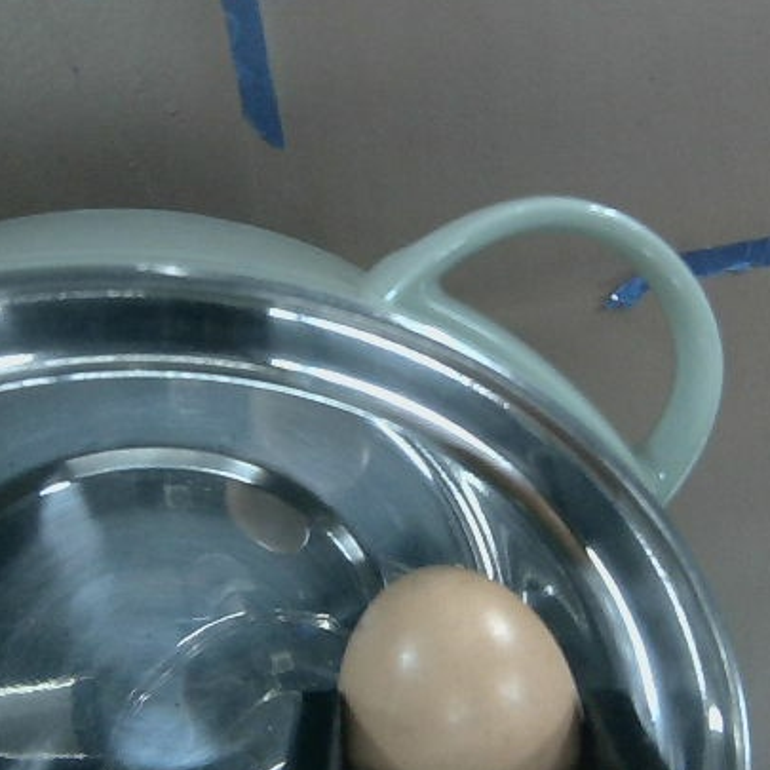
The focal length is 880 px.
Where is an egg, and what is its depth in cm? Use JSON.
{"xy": [457, 687], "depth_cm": 14.4}
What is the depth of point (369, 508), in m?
0.24
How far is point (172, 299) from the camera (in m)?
0.14
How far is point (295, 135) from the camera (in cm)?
24.8
